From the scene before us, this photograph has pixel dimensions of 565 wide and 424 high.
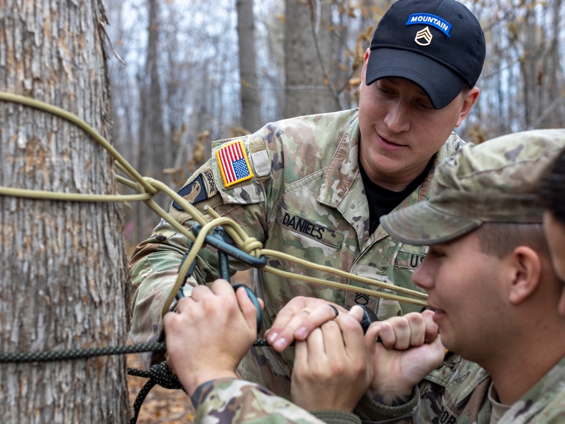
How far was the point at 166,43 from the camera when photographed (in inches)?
649

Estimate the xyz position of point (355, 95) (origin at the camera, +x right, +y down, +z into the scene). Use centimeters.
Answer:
(75, -119, 615)

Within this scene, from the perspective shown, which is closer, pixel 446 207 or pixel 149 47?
pixel 446 207

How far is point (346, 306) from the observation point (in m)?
2.49

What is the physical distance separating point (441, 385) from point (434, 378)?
0.11 ft

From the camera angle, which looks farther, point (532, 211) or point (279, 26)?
point (279, 26)

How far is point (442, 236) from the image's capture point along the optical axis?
1523 millimetres

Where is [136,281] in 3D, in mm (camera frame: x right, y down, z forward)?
(-520, 249, 2144)

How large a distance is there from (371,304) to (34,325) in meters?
1.50

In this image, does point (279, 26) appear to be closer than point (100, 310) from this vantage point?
No

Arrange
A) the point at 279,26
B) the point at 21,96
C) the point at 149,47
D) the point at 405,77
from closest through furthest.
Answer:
the point at 21,96 → the point at 405,77 → the point at 149,47 → the point at 279,26

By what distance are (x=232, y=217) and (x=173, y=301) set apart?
0.61 m

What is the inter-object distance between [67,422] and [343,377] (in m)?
0.70

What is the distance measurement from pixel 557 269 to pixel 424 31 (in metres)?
1.41

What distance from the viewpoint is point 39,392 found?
1.36m

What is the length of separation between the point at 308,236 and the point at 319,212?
112mm

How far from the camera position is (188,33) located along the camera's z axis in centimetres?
1636

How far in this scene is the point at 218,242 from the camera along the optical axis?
62.8 inches

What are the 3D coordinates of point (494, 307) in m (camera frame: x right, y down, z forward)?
(0.52, 0.24, 1.48)

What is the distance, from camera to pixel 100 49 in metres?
1.50

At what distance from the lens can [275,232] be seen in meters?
2.53

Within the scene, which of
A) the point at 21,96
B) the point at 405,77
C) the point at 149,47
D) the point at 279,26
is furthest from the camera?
the point at 279,26

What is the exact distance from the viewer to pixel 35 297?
1.35m
